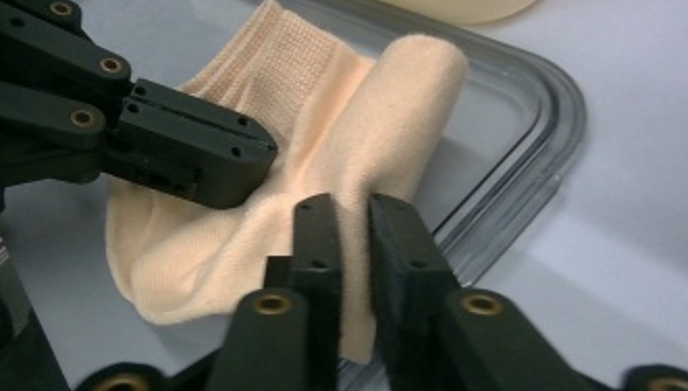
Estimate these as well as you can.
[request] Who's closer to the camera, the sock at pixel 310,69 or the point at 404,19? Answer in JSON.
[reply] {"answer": "sock at pixel 310,69"}
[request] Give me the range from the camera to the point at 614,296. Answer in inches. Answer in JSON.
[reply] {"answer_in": 4}
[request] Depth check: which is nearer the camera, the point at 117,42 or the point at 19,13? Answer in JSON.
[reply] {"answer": "point at 19,13"}
